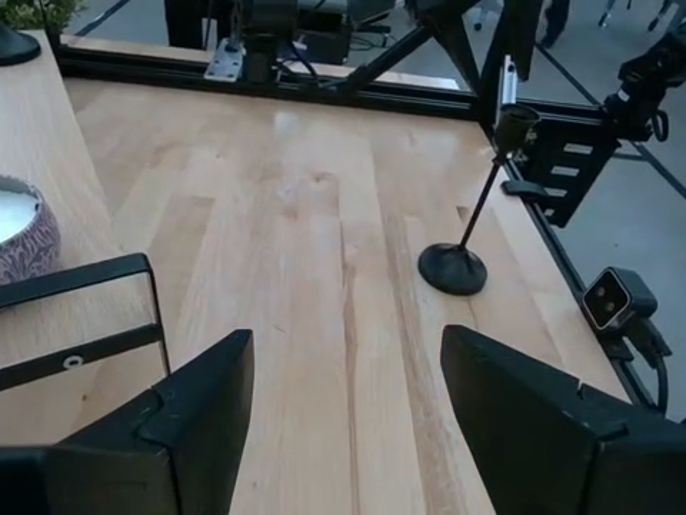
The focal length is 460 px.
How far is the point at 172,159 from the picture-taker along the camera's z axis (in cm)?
55.9

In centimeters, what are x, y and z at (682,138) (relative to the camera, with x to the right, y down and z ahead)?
(235.8, -83.3, 343.0)

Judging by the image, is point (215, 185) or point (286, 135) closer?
point (215, 185)

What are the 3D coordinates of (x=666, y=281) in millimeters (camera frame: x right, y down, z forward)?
(1408, 104, 2135)

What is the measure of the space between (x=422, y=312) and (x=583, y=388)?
35.9cm

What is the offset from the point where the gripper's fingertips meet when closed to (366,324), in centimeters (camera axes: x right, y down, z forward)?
(2.0, 3.8, 30.0)

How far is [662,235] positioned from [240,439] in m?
2.827

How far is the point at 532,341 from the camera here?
428mm

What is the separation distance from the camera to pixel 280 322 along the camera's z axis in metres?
0.395

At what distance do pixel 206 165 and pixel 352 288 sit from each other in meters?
0.258

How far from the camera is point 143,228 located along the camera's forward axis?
45.6 centimetres

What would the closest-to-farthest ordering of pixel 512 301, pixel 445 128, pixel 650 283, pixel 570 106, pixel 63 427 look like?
1. pixel 63 427
2. pixel 512 301
3. pixel 445 128
4. pixel 570 106
5. pixel 650 283

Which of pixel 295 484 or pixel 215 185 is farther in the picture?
pixel 215 185

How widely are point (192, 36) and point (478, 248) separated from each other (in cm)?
83.2

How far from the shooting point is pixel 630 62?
2.607 ft

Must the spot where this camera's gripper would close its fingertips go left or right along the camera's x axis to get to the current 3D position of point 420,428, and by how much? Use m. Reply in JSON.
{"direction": "right", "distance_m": 0.056}

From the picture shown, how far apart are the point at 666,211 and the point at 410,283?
8.981 ft

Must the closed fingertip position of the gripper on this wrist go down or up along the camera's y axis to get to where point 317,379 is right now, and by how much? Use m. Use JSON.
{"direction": "down", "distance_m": 0.075}

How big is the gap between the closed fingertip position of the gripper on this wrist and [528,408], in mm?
46

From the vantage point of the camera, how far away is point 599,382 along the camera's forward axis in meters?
0.404

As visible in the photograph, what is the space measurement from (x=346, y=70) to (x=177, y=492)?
35.10 inches

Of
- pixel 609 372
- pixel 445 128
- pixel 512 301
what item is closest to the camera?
pixel 609 372

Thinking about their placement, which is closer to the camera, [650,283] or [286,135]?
[286,135]

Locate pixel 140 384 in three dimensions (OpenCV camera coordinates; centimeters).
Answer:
(-15.0, 9.4, 33.0)

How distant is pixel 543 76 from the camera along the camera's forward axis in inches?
144.25

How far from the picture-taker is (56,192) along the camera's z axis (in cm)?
24.8

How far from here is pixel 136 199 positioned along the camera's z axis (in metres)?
0.489
